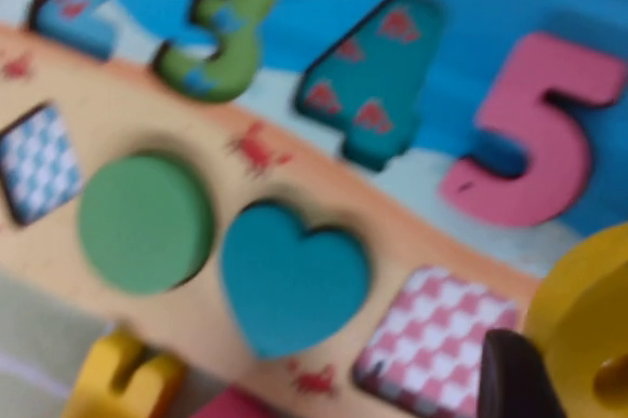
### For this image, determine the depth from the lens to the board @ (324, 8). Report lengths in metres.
0.140 m.

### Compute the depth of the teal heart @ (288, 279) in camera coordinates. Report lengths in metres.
0.142 m.

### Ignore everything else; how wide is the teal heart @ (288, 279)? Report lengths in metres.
0.033 m.

